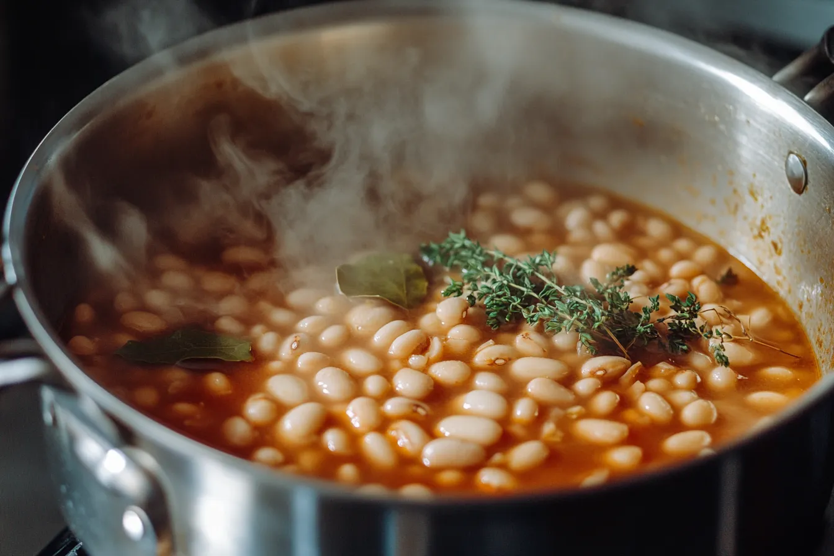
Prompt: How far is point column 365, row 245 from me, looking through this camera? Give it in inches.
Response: 17.6

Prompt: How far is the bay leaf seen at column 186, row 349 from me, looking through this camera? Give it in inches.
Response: 15.3

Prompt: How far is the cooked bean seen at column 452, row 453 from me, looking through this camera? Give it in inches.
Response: 13.8

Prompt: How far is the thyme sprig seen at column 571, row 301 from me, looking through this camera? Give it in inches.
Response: 15.6

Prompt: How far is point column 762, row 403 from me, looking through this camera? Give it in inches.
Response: 14.8

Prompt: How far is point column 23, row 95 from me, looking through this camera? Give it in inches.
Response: 17.5

